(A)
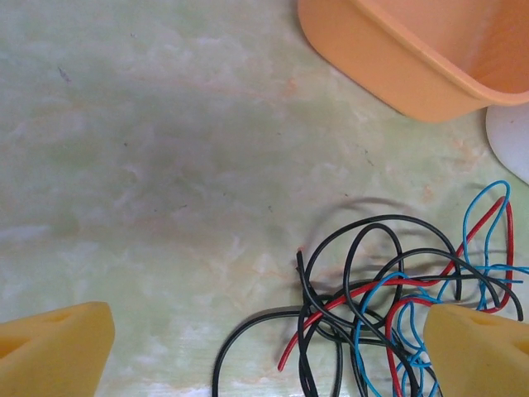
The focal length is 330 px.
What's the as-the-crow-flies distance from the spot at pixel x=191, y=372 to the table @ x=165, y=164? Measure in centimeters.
11.4 cm.
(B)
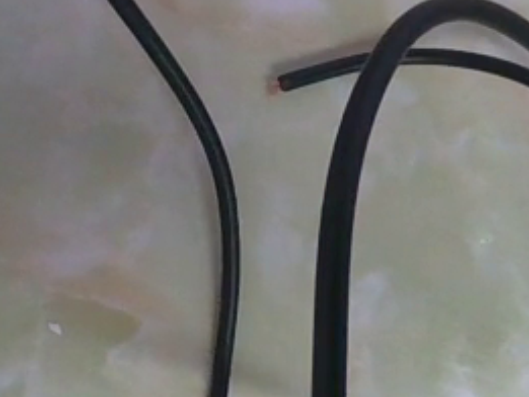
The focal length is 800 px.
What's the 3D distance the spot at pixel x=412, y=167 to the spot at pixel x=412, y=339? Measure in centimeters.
3.4 cm.
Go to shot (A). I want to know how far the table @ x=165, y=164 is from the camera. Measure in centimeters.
18.4 cm.
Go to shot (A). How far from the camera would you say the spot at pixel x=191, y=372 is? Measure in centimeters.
17.2 cm.
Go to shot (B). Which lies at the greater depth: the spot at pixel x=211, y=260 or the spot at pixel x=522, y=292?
The spot at pixel x=522, y=292.
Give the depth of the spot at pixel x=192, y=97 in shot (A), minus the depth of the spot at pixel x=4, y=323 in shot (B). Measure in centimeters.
6.3 cm.
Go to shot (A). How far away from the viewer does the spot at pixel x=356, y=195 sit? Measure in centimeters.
21.4 cm.
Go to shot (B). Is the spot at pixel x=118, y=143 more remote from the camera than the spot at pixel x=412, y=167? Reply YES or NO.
NO.
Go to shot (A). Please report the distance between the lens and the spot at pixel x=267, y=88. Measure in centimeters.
20.8 cm.
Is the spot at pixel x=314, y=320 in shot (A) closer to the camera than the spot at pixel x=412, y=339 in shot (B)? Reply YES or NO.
NO.
